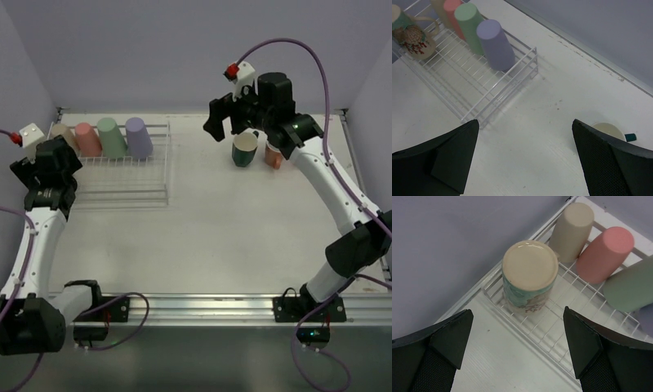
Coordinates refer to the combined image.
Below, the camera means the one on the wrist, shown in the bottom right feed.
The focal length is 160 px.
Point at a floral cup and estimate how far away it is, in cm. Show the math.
Pixel: (530, 275)
Endpoints: (502, 277), (556, 277)
Size in the image = 556 - 502 = 54 px
True size ≈ 6.9 cm
Distance = focal length · true size / size in the image = 160 · 6.9 / 54 = 20.4 cm
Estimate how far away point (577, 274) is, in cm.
39.6
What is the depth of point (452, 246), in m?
0.273
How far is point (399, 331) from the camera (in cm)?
31.4
